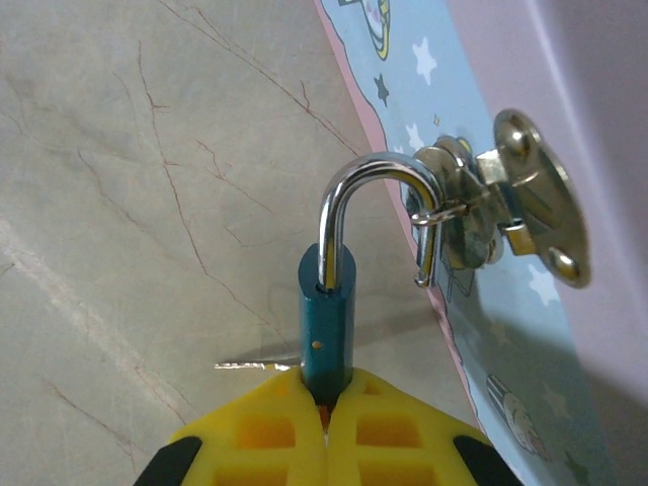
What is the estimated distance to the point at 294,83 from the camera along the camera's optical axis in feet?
0.343

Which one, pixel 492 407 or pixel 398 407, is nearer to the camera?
pixel 398 407

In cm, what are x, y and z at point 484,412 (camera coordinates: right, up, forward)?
(4.4, -4.5, 10.5)

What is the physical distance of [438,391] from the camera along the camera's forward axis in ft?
0.375

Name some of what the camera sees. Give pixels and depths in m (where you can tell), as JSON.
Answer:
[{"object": "padlock", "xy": [326, 324], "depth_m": 0.074}, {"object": "brass latch", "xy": [527, 213]}]

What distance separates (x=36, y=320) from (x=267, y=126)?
0.255 feet

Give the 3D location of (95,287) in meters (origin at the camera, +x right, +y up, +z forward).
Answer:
(-0.058, -0.011, 0.102)

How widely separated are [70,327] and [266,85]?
0.081m

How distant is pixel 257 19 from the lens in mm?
103

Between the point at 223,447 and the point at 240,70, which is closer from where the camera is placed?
the point at 223,447

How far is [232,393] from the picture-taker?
0.108m

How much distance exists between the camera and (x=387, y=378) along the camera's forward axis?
112 millimetres

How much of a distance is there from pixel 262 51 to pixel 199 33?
0.054 ft

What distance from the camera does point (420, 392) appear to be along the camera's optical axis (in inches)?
4.48

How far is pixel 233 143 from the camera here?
0.104 meters

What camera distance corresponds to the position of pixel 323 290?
7.3 centimetres

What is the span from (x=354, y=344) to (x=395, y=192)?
0.043 m
